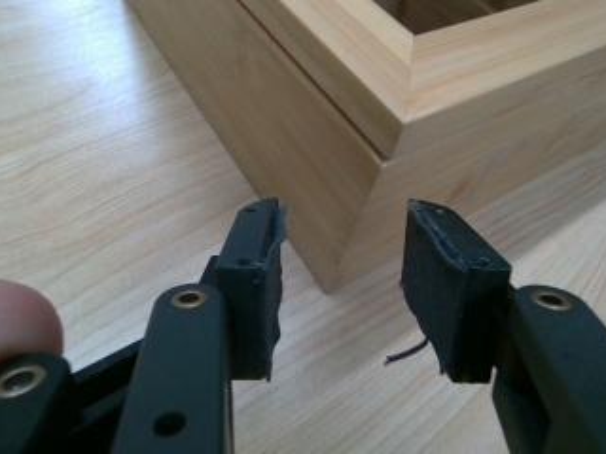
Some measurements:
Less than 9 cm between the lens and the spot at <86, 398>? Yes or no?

yes

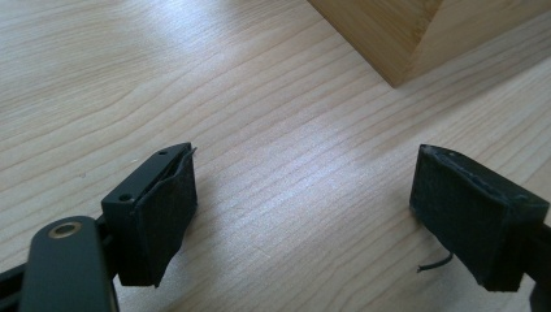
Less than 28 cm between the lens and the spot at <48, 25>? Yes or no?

yes

